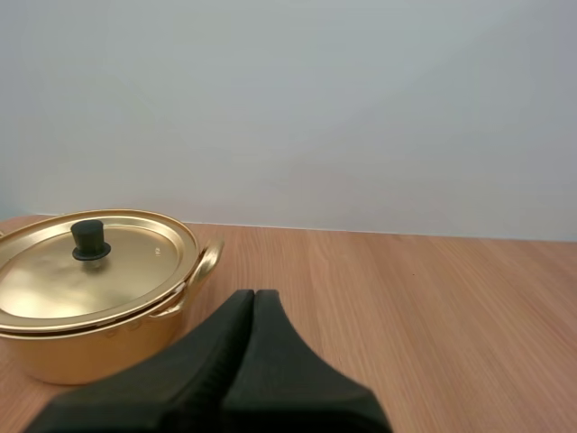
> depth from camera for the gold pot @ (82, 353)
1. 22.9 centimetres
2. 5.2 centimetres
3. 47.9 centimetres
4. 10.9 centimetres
1. 22.9 centimetres
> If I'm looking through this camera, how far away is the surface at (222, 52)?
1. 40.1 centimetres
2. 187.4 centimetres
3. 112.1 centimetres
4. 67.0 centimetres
1. 40.1 centimetres
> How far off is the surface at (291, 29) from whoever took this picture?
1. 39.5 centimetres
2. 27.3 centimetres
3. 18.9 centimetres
1. 39.5 centimetres
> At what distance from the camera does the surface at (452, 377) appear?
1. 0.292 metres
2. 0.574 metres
1. 0.292 metres
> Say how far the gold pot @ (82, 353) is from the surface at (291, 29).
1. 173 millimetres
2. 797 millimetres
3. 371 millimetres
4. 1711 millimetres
3. 371 millimetres
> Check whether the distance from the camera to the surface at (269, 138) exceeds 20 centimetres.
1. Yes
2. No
1. Yes
